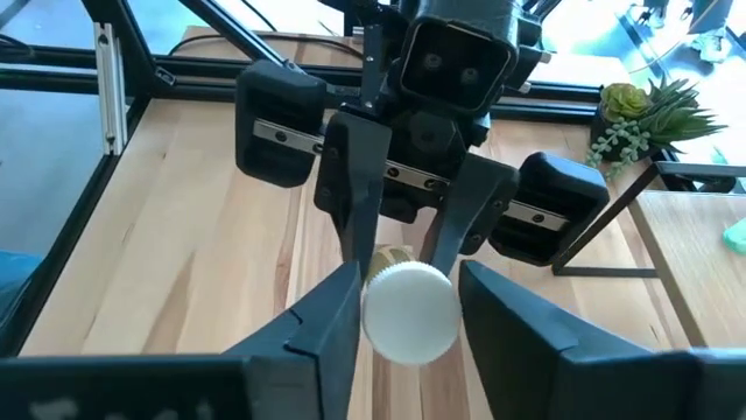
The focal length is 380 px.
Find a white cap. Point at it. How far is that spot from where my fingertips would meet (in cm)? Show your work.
Where the fingertips would meet: at (417, 274), depth ≈ 10.9 cm
White cap: at (410, 299), depth ≈ 10.1 cm
Forward = object depth − fingertip depth = 10.1 − 10.9 = -0.8 cm
Right of the fingertips ≈ -0.3 cm
Down from the fingertips ≈ 0.5 cm
Total distance = √(forward² + right² + down²) = √((-0.8)² + (-0.3)² + 0.5²) = 1.0 cm
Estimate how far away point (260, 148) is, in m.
0.201
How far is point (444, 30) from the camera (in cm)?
15.5
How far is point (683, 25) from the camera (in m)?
2.404
